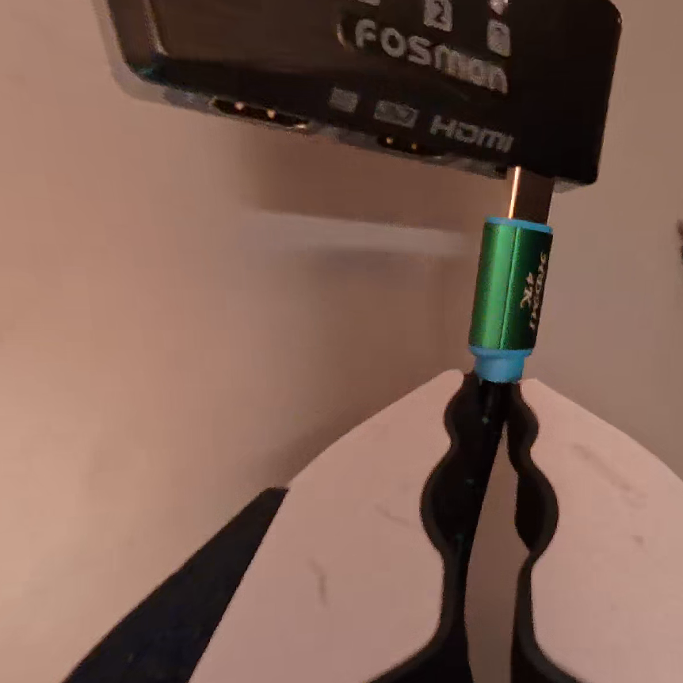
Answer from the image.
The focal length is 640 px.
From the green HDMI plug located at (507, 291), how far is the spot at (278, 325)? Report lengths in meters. approx 0.093 m
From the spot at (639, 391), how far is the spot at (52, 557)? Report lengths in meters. approx 0.200 m
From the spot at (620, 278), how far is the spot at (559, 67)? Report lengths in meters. approx 0.129 m
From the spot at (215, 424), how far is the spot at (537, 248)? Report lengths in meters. approx 0.112 m
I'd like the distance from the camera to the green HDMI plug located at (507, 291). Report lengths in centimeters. That's 12.8 cm.
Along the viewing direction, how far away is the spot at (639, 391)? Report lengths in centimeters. I'd say 23.1 cm.
